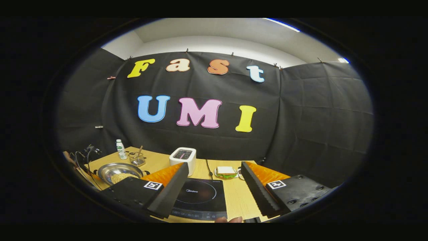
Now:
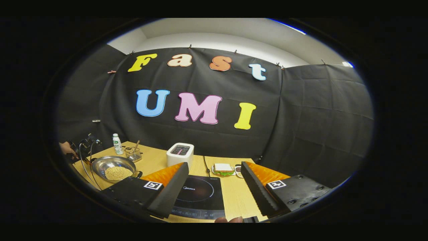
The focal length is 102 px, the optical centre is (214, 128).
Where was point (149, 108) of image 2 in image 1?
[151, 114]
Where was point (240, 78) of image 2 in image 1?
[239, 81]
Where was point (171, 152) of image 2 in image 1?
[173, 156]
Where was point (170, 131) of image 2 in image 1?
[172, 136]
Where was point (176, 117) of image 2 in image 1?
[178, 123]
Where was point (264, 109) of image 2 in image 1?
[265, 111]
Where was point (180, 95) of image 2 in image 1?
[181, 100]
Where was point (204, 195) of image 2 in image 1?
[207, 198]
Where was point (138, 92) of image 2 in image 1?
[139, 98]
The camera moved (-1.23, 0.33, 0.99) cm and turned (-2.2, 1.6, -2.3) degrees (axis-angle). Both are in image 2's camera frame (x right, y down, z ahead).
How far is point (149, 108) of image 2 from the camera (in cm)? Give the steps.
Same point in image 1: (151, 114)
Lens distortion: too large to triangulate
Depth by eye ≈ 81.7 cm
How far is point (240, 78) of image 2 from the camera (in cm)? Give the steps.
Same point in image 1: (239, 81)
Lens distortion: too large to triangulate
Depth by eye ≈ 80.5 cm
